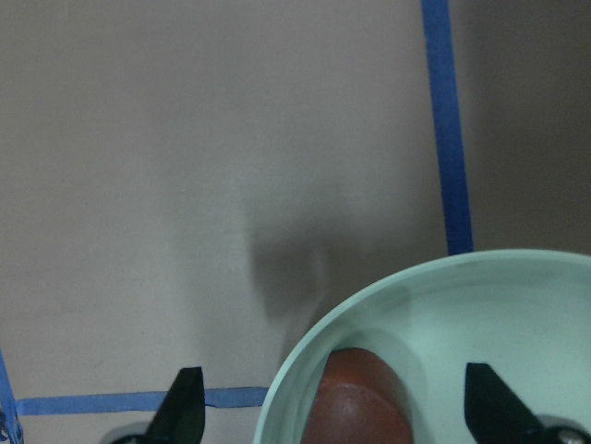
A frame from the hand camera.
For the surface at x=151, y=383 and the bun located at x=355, y=401, how much farther from the camera is the first? It's 0.06 m farther away.
How far does the camera sit from the surface at x=420, y=57? It's roughly 0.17 m from the lens.
what's the real distance the bun located at x=355, y=401 to the surface at x=493, y=93 0.13 m
At what distance from the camera does the surface at x=493, y=93 appear? I'd estimate 0.16 m.
How far is the surface at x=420, y=57 from the surface at x=311, y=274? Just about 0.10 m.
What's the distance from my viewpoint to the surface at x=311, y=274? That's 0.19 m.
the camera and the surface at x=470, y=223 more than 0.38 m apart? no
